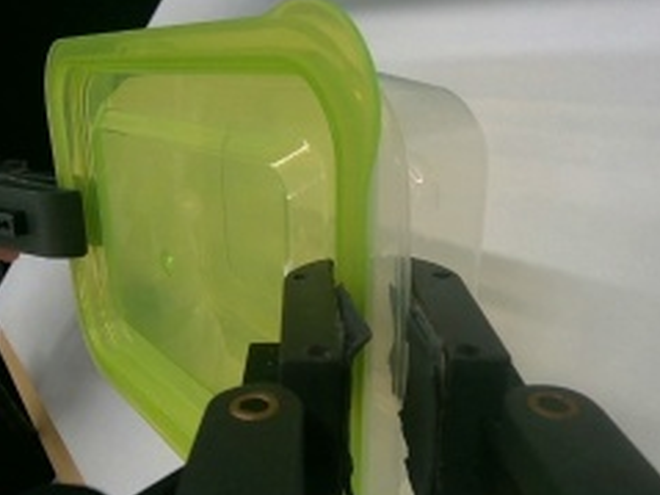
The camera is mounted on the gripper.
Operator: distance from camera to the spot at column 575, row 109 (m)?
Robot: Its depth is about 0.183 meters.
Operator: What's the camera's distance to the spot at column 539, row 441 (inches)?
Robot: Roughly 2.4 inches from the viewpoint.
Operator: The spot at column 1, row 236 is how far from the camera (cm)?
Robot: Approximately 21.4 centimeters.
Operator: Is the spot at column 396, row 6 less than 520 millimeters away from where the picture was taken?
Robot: yes
